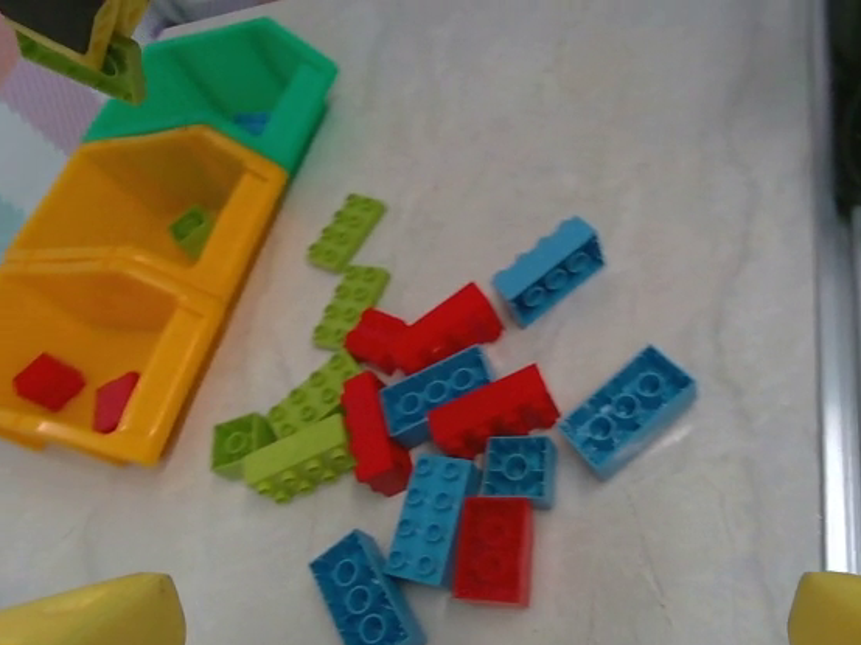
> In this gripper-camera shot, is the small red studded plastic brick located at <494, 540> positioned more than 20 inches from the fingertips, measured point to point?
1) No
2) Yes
1) No
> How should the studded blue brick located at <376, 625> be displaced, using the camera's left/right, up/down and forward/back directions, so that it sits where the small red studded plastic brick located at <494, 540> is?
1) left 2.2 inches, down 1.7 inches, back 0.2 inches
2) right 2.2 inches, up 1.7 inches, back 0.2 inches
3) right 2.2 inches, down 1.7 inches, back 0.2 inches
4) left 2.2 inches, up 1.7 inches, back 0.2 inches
2) right 2.2 inches, up 1.7 inches, back 0.2 inches
